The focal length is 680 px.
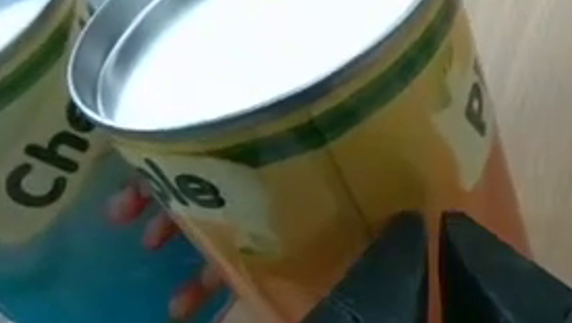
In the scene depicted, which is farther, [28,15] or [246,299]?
[28,15]

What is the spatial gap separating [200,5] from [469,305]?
7.4cm

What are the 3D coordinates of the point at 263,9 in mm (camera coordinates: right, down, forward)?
(-4, -26, 115)

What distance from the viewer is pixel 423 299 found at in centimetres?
7.9

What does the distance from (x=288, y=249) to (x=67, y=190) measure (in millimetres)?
67

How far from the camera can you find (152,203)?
172 millimetres

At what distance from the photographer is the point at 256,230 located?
0.353 ft

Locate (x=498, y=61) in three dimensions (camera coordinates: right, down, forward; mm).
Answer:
(73, -34, 224)

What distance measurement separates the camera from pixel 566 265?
16.4 cm

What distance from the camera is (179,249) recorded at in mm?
181

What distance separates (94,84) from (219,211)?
3.1 centimetres

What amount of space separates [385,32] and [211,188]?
35 millimetres

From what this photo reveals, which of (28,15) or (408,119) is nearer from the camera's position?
(408,119)

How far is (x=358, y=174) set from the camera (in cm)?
10.0

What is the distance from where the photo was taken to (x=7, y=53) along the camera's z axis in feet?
0.45

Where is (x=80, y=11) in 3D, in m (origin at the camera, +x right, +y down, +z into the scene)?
(-0.046, -0.034, 0.157)

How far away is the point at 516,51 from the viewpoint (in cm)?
22.4

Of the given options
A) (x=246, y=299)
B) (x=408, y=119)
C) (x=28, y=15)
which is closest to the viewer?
(x=408, y=119)

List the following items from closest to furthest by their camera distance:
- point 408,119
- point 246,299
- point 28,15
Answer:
point 408,119 < point 246,299 < point 28,15

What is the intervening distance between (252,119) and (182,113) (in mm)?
15

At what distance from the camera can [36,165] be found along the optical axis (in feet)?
0.49

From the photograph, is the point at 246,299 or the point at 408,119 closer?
the point at 408,119

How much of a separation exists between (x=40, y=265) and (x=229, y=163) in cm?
8.4
